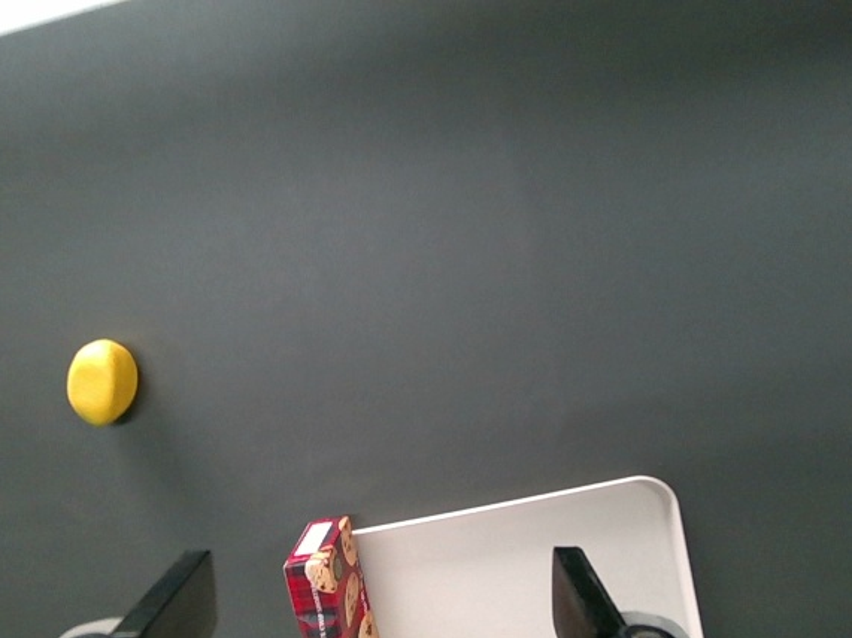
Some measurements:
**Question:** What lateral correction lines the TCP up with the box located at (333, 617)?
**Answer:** Around 2.5 inches to the left.

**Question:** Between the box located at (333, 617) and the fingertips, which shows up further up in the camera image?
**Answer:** The fingertips are further up in the camera image.

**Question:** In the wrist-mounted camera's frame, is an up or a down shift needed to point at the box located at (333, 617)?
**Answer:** Needs to go down.

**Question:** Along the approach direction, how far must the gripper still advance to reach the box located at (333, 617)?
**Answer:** The box located at (333, 617): 11.9 inches.

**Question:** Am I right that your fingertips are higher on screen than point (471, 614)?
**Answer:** Yes.

